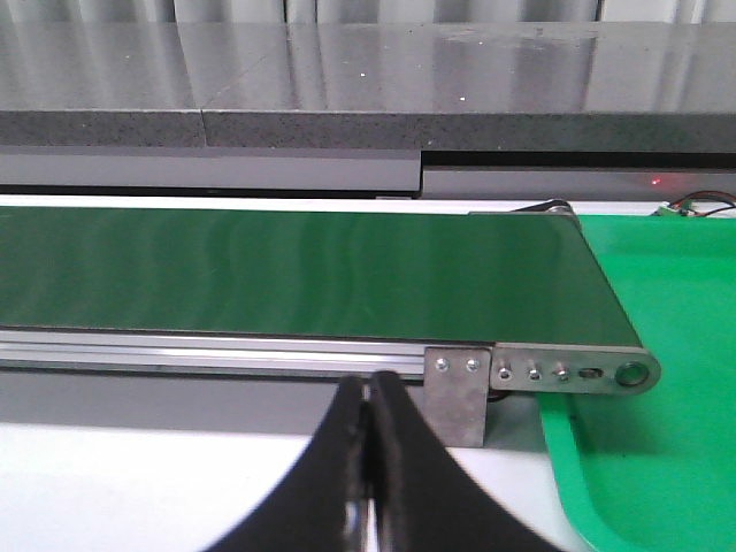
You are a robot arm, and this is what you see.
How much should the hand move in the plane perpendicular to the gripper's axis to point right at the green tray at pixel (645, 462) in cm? 14.5 cm to the right and 13.1 cm down
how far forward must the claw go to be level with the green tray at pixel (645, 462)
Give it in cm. 14.2 cm
